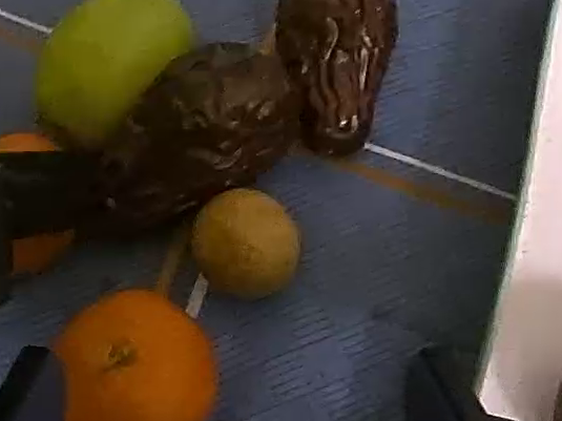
Toward the round green fruit located at (x=106, y=50), the round orange located at (x=136, y=359) must move in the image in this vertical direction: up.
Compared with the small tan nut-like fruit located at (x=246, y=246), the round orange located at (x=136, y=359) sits to the left in the photo.
To reach the round green fruit located at (x=106, y=50), the small tan nut-like fruit located at (x=246, y=246) would have to move horizontally in the image, toward the left.
